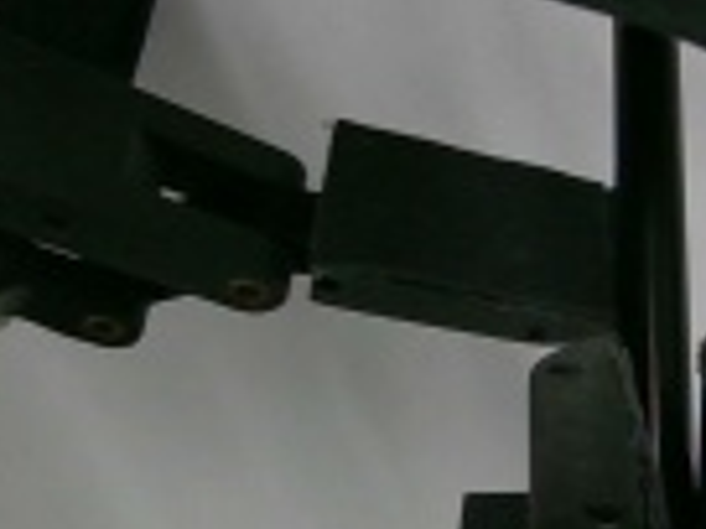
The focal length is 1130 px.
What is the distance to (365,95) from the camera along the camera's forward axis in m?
0.221

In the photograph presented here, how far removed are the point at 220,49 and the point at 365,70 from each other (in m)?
0.029

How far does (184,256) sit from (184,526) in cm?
9.2

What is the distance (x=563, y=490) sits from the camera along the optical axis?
3.04 inches

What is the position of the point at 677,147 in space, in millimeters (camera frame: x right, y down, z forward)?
(28, -10, 95)

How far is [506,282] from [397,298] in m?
0.014

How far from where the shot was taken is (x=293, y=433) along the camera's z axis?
0.709ft

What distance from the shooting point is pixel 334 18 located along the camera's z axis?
22.5 centimetres

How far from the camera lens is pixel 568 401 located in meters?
0.087

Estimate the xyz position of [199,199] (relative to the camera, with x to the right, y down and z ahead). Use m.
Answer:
(-0.018, -0.008, 0.149)

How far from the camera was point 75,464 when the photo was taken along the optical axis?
22.5 cm

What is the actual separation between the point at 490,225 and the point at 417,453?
7.6 centimetres

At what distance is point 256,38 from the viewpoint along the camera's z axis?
0.228 m

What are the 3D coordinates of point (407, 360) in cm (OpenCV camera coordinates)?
(1.1, 1.8, 21.3)

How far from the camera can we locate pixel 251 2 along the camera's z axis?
0.229 m

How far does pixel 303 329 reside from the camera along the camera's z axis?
218 mm
